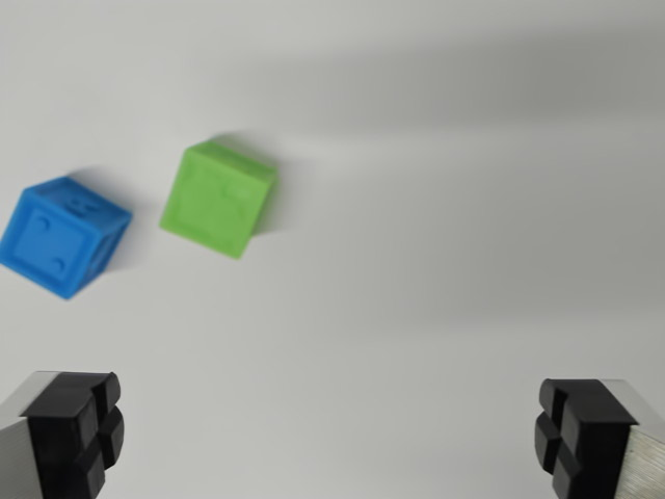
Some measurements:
[INFO] pixel (x=257, y=288) depth from viewpoint: 40 centimeters
[INFO] pixel (x=345, y=473) observed depth: 45 centimeters
[INFO] camera depth of pixel (x=606, y=355): 42 centimeters
